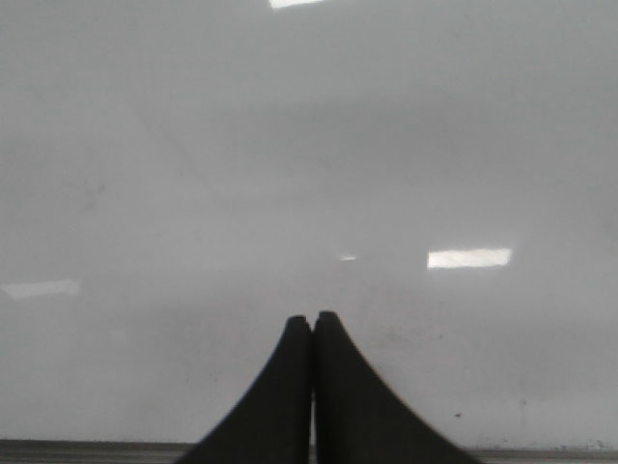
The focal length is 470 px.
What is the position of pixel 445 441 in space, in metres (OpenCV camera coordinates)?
(0.018, 0.030, 0.066)

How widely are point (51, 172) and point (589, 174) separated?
0.718ft

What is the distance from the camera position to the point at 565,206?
0.18 meters

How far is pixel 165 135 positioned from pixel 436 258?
122 mm

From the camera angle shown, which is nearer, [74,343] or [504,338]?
[504,338]

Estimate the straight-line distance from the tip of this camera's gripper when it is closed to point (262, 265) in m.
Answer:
0.08

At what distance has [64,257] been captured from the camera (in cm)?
20.8

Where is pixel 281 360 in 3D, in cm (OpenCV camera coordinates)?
(-0.6, 2.6, 9.0)

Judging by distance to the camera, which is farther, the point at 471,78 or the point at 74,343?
the point at 74,343

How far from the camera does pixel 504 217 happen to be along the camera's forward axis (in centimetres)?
18.3

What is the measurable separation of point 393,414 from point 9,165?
0.678 feet

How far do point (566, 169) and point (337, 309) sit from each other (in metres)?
0.10

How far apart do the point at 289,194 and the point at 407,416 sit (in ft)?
0.42

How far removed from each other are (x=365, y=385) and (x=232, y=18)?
16.3 cm

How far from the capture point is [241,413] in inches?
2.90

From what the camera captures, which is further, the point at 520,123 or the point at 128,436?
the point at 128,436

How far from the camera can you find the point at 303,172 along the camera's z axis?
192mm

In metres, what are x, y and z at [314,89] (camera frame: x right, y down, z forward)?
(0.001, -0.053, 0.191)

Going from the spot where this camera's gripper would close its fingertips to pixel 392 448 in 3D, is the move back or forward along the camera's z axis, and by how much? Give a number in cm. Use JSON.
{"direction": "back", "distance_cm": 5.4}

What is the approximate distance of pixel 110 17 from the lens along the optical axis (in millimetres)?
201

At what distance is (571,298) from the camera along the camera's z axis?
7.15 inches

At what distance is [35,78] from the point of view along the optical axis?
20.6cm

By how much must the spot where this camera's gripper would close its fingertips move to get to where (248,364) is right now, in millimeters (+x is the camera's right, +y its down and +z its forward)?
(-28, 29, 83)

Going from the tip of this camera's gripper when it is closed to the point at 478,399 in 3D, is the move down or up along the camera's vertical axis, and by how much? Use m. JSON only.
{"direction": "down", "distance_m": 0.038}

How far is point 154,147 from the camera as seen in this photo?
20.0 centimetres
